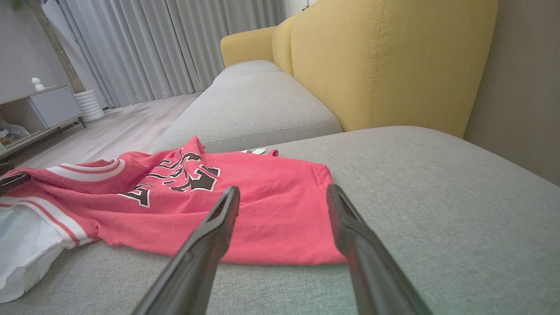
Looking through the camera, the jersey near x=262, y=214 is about 21 centimeters away.
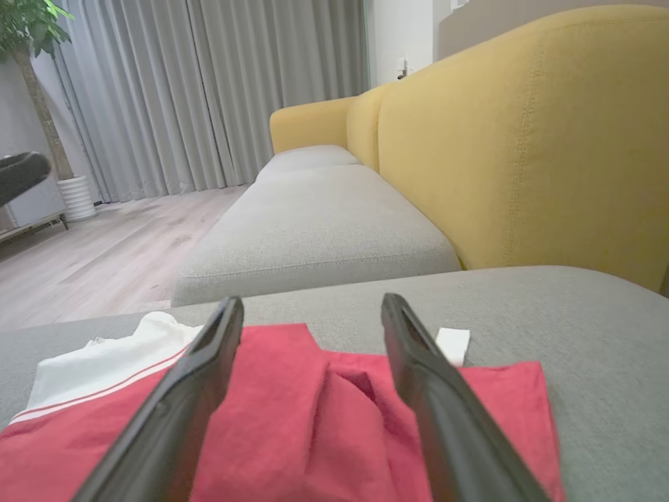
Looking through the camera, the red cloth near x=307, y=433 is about 15 centimeters away.
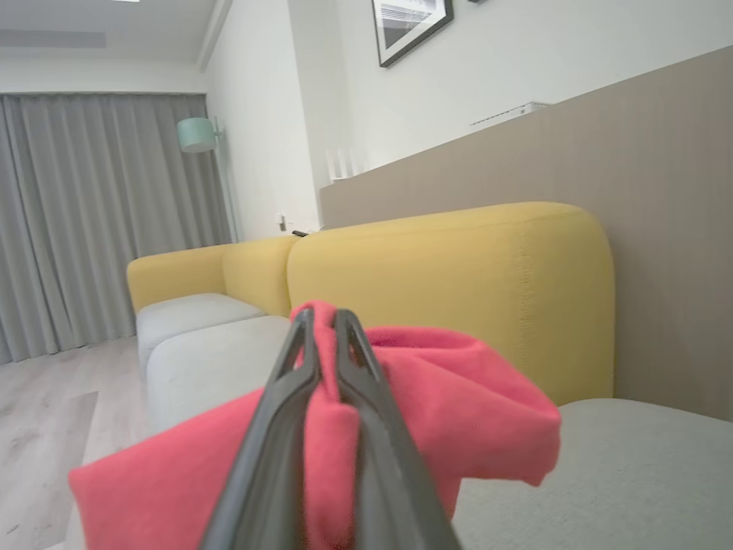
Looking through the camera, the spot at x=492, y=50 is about 125 centimeters away.
